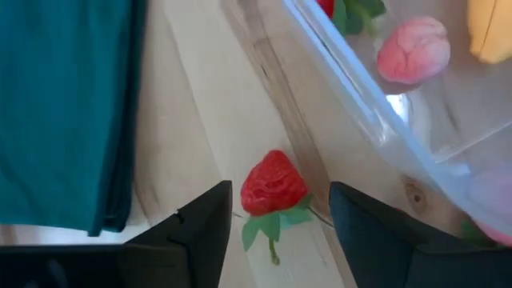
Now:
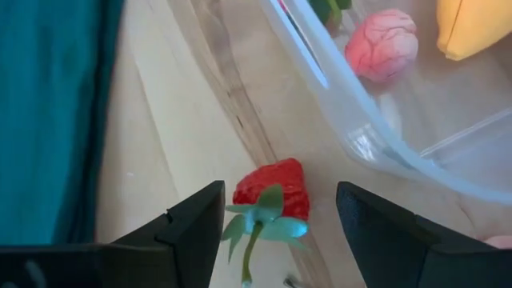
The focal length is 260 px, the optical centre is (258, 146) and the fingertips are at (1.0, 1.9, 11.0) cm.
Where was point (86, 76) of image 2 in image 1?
[122, 24]
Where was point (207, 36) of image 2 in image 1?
out of view
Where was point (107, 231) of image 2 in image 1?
[144, 170]
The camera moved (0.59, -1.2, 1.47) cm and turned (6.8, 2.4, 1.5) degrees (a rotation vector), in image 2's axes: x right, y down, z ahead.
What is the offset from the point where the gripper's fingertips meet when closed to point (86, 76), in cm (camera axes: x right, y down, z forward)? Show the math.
In image 1: (122, 24)
Lens distortion: small
Corrected for the turn = (122, 24) rotated by (-6.8, -2.4, -1.5) degrees = (112, 61)
Shift in x = 112 − 86 = 26 px
Pixels from centre = 112 − 258 = -146 px
Depth = (focal length × move right − pixels from centre × move ahead) ÷ shift = (260 × 0.59 − (-146) × 1.47) ÷ 26 = (153.4 − (-214.62)) ÷ 26 = 368.02 ÷ 26 = 14.2 cm
Right of the camera = (x − centre x) × depth ÷ focal length = (86 − 258) × 14.2 ÷ 260 = -9.4 cm
Down from the camera = (y − centre y) × depth ÷ focal length = (76 − 146) × 14.2 ÷ 260 = -3.8 cm
From the fingertips = (right, down, depth) − fingertips = (-9.4, -3.8, 14.2) − (1.0, 1.9, 11.0) = (-10.4, -5.7, 3.2) cm
Would the fingertips close on that exact spot? no
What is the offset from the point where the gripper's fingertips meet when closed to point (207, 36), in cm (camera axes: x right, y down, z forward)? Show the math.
In image 1: out of view, so can't triangulate
Depth ≈ 14.7 cm
Right of the camera = (x − centre x) × depth ÷ focal length = (207 − 258) × 14.7 ÷ 260 = -2.9 cm
Down from the camera = (y − centre y) × depth ÷ focal length = (36 − 146) × 14.7 ÷ 260 = -6.2 cm
From the fingertips = (right, down, depth) − fingertips = (-2.9, -6.2, 14.7) − (1.0, 1.9, 11.0) = (-3.9, -8.1, 3.7) cm
Would the fingertips close on that exact spot? no
